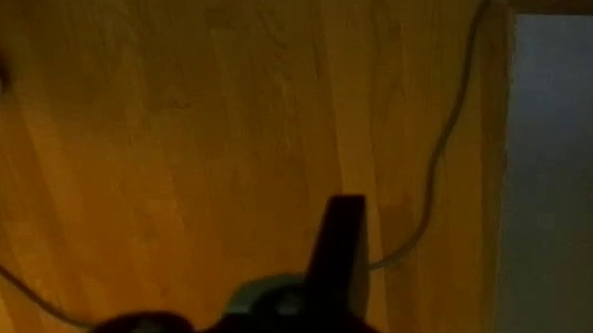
Which is closest to the camera between the floor at x=225, y=49 and point x=577, y=72?
Answer:
Point x=577, y=72.
How far does point x=296, y=173 lie from the point of view of this shot, in m?
Answer:
1.31 m.
Quick one: depth of point x=98, y=140, in m?
Answer:
1.38 m.
Which of the two, point x=133, y=13 or point x=524, y=287, is further from the camera?
Answer:
Point x=133, y=13.
how about point x=305, y=83, is it farther than 2 m from the camera
Answer:
Nope.
How far is point x=305, y=83 away from the floor at x=225, y=49, in m?
Answer:
0.13 m.
